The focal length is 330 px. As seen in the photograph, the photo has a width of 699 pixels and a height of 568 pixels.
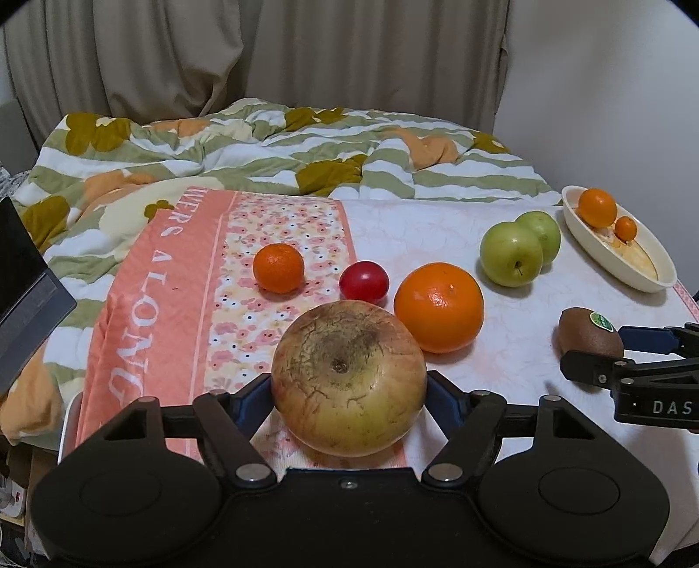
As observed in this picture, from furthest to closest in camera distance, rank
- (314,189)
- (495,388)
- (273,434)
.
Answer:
(314,189) > (495,388) > (273,434)

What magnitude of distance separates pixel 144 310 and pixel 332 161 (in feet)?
2.135

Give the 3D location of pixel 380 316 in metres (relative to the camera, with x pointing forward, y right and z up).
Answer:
(0.140, 0.013, -0.005)

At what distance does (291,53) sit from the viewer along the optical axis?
3.306 feet

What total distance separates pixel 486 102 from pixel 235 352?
1521 mm

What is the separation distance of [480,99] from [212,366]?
1571 mm

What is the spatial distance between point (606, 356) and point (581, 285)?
163 mm

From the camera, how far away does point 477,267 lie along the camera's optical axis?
0.269 m

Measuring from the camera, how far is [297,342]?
0.443 feet

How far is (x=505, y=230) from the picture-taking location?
0.232m

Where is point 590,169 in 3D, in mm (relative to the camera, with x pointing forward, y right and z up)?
(794, 798, 450)

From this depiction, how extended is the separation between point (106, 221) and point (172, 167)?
25.8 centimetres

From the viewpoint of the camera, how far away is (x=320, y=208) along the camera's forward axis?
0.307m

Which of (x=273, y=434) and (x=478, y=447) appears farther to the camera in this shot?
(x=273, y=434)

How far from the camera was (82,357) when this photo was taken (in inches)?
14.50

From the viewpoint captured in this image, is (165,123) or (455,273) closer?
(455,273)

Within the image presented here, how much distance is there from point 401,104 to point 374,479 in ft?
5.087

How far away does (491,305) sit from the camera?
240mm

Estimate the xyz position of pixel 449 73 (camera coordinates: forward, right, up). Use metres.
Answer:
(1.164, 0.451, 1.058)

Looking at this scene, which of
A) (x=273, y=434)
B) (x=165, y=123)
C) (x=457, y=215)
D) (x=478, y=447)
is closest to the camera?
(x=478, y=447)

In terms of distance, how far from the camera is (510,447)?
16.1 cm

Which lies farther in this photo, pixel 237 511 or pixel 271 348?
pixel 271 348

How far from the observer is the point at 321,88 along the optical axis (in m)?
1.156
